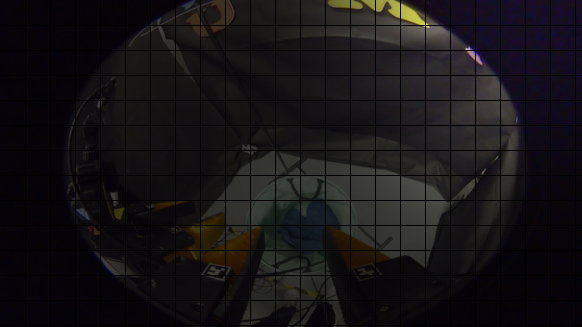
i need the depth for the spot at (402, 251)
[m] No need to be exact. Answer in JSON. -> {"estimate_m": 0.59}
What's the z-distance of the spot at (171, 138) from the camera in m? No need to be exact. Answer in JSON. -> {"estimate_m": 0.80}
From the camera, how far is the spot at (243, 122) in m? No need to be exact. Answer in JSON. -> {"estimate_m": 0.80}
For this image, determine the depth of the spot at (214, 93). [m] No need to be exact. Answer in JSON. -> {"estimate_m": 0.62}
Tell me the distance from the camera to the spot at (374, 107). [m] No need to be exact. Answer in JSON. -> {"estimate_m": 0.56}
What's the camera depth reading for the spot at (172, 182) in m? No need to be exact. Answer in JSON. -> {"estimate_m": 0.89}
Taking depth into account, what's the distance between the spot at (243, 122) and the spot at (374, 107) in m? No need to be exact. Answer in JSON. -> {"estimate_m": 0.66}
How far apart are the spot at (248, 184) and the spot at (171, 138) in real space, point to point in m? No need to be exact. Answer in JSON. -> {"estimate_m": 0.70}
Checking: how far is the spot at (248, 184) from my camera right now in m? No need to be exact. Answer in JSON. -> {"estimate_m": 1.17}
